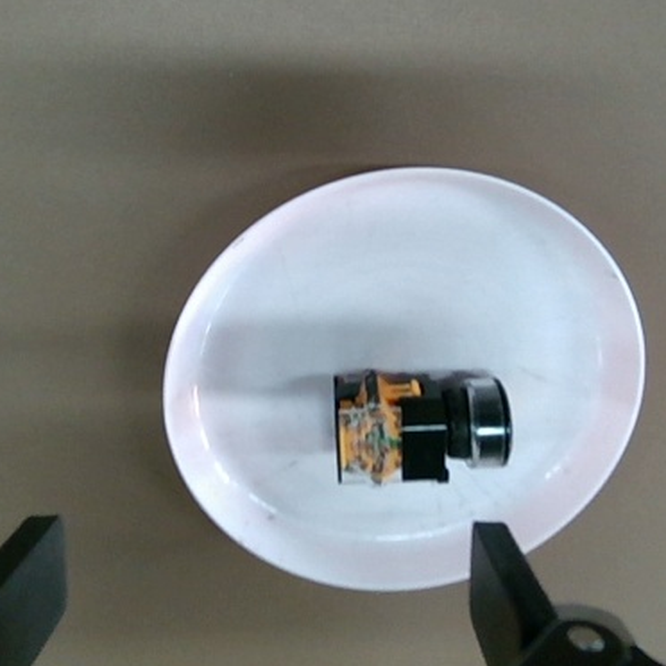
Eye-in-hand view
Query: What's the left/right, up/down, in/out move that gets the jaws onto the white plate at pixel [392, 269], in m?
Result: Reaching the white plate means the fingers travel 0.040m right, 0.054m up and 0.107m forward.
